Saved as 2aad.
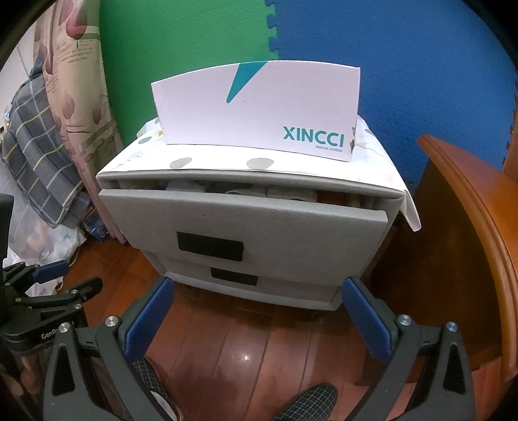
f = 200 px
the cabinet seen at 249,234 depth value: 10.9 inches
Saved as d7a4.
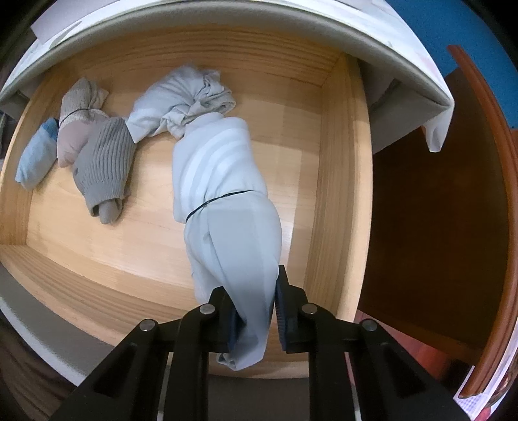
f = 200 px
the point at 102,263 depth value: 6.8 inches
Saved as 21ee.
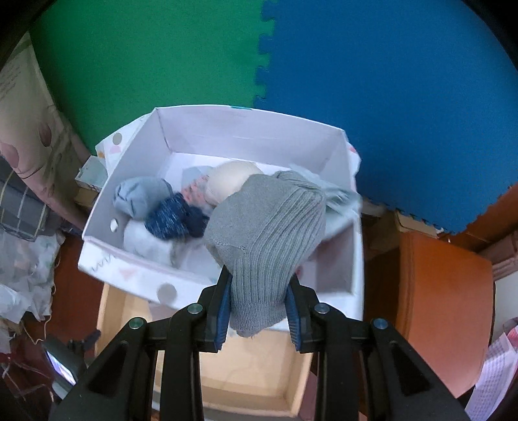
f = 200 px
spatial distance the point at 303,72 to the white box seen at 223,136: 8.1 inches
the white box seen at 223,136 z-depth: 11.3 inches
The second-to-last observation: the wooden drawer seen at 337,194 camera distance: 6.3 inches
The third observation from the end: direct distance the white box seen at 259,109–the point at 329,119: 3.8 inches
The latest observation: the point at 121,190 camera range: 7.4 inches
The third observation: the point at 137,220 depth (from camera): 8.7 inches
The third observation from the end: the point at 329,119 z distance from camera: 8.6 inches
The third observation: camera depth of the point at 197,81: 13.0 inches
